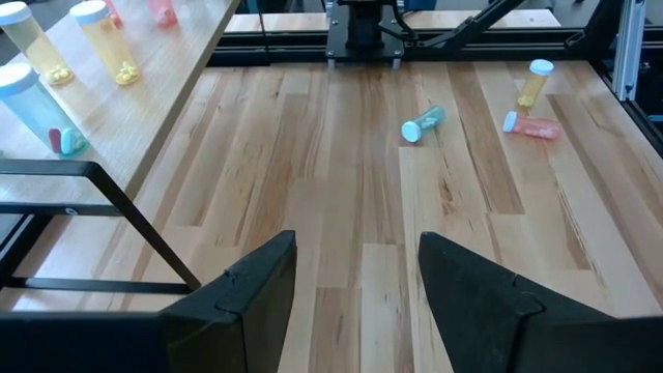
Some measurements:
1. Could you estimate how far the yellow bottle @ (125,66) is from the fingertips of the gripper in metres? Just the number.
0.288
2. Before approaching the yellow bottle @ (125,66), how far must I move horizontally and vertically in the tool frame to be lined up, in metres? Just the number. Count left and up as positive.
[0.190, 0.057]
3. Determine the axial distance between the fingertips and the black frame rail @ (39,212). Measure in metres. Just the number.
0.102
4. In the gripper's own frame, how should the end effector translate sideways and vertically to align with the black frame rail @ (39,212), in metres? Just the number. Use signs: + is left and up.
[0.203, -0.034]
